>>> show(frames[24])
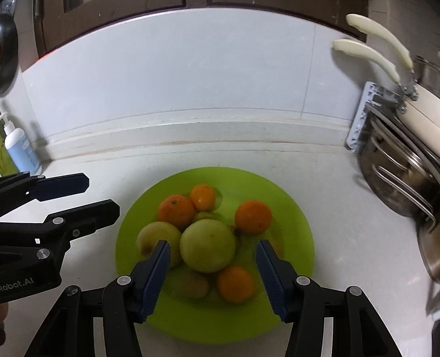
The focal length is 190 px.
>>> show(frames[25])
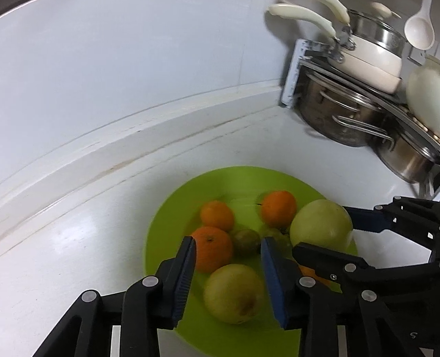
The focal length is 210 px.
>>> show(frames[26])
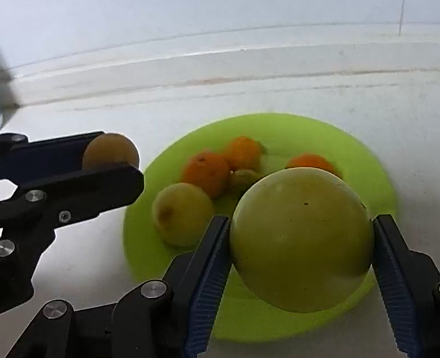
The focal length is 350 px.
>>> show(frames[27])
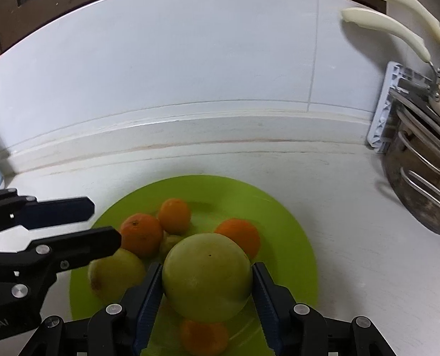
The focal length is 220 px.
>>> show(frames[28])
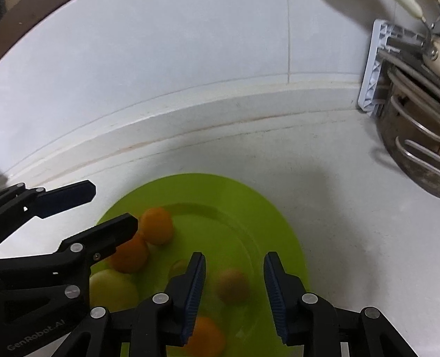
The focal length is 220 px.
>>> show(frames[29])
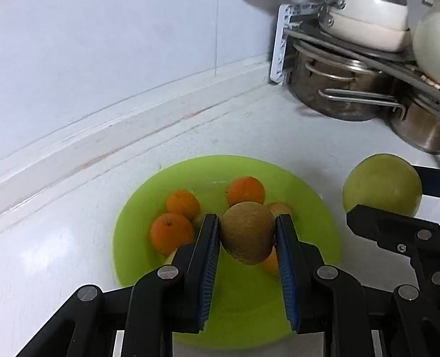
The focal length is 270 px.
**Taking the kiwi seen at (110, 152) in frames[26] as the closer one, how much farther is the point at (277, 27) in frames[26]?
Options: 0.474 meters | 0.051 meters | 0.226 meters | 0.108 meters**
0.226 meters

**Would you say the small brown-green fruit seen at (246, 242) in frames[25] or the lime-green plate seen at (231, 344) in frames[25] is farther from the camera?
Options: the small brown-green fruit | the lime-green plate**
the small brown-green fruit

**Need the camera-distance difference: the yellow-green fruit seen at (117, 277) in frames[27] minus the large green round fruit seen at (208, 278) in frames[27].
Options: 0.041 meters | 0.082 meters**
0.041 meters

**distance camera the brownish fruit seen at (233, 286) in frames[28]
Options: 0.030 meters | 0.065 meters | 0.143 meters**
0.143 meters

